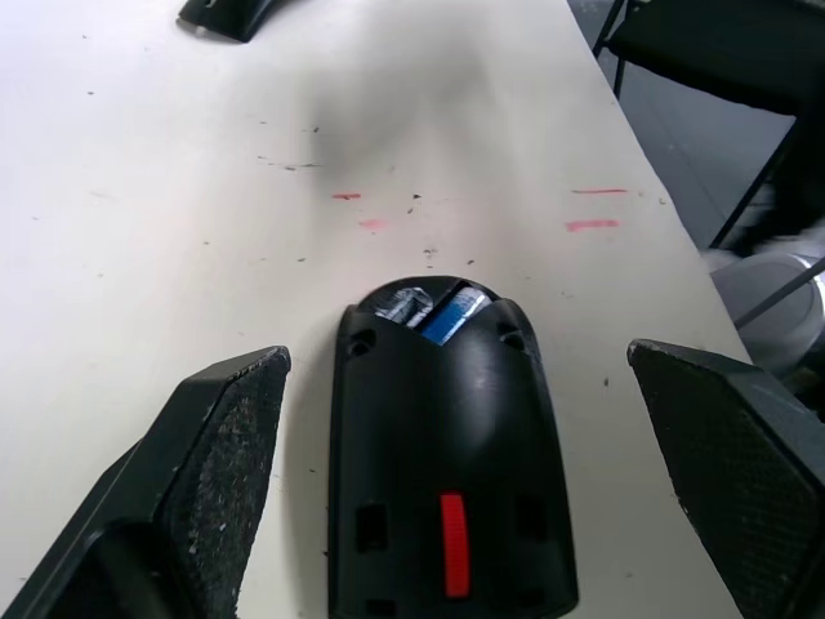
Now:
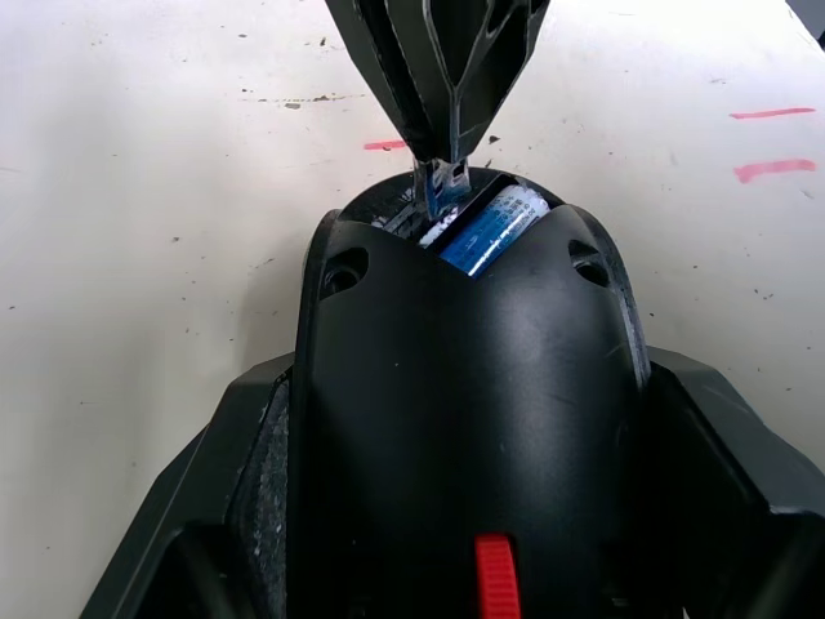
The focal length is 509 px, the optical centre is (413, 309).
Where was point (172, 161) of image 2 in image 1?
[208, 197]
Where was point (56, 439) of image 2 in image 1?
[125, 347]
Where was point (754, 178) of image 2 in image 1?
[578, 229]
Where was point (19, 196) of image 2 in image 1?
[109, 212]
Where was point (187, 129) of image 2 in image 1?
[220, 178]
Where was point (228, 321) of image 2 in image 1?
[235, 290]
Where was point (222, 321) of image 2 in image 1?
[231, 290]
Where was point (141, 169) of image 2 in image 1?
[188, 200]
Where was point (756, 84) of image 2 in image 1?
[593, 173]
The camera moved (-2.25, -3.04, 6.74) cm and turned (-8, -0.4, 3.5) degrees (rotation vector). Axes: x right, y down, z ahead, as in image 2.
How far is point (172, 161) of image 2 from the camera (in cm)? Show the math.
Same point in image 1: (208, 197)
Lens distortion: small
With the camera's turn undone = (208, 197) rotated by (8, 0.4, -3.5) degrees = (195, 133)
Parallax in y = 133 - 161 = -28 px
Pixels from centre = 133 - 309 = -176 px
Depth = (focal length · move down - pixels from centre · move ahead) / parallax = (509 · (-3.04) - (-176) · 6.74) / (-28) = (-1547.36 - (-1186.24)) / (-28) = -361.12 / (-28) = 12.9 cm
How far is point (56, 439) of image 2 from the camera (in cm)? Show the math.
Same point in image 1: (125, 347)
Lens distortion: small
With the camera's turn undone = (125, 347) rotated by (8, 0.4, -3.5) degrees = (131, 293)
Parallax in y = 293 - 439 = -146 px
Pixels from centre = 293 - 309 = -16 px
Depth = (focal length · move down - pixels from centre · move ahead) / parallax = (509 · (-3.04) - (-16) · 6.74) / (-146) = (-1547.36 - (-107.84)) / (-146) = -1439.52 / (-146) = 9.9 cm
